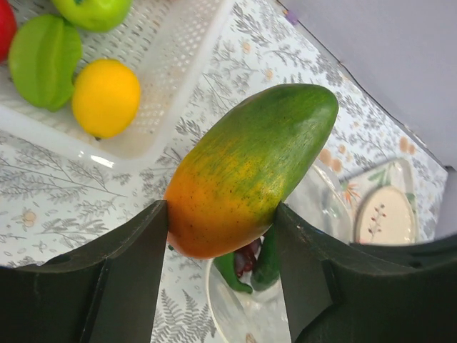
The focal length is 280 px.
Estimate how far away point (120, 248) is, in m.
0.084
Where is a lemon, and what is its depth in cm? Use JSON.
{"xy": [105, 101], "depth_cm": 27.7}
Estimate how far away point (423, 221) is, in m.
0.743
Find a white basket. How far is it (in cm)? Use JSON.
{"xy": [166, 38], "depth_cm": 35.2}
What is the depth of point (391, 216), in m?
0.632
